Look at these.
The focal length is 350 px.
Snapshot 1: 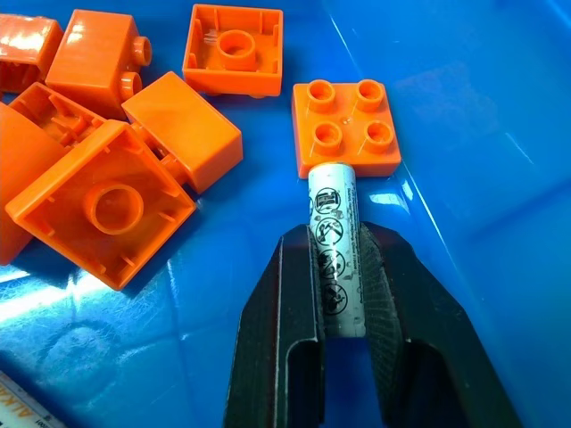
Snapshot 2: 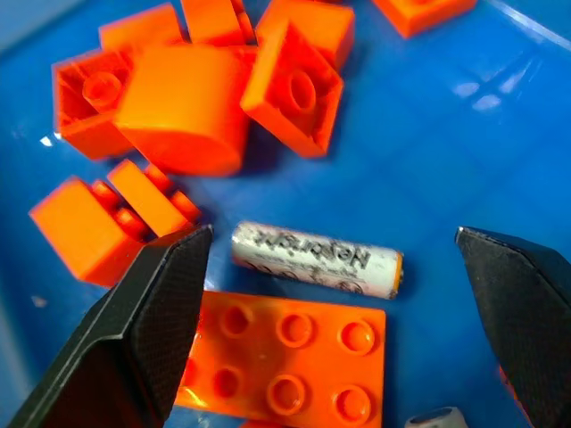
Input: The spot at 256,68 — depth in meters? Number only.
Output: 0.107
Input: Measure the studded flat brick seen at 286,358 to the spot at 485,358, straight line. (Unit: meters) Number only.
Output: 0.053
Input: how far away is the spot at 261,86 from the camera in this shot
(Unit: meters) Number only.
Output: 0.102
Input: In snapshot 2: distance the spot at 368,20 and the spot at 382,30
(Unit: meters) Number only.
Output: 0.008
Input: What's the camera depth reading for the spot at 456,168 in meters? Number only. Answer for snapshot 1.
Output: 0.101
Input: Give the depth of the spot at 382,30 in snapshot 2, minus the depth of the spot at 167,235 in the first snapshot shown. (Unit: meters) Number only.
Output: 0.040
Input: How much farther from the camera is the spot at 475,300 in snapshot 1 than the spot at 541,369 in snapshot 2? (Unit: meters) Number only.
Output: 0.034
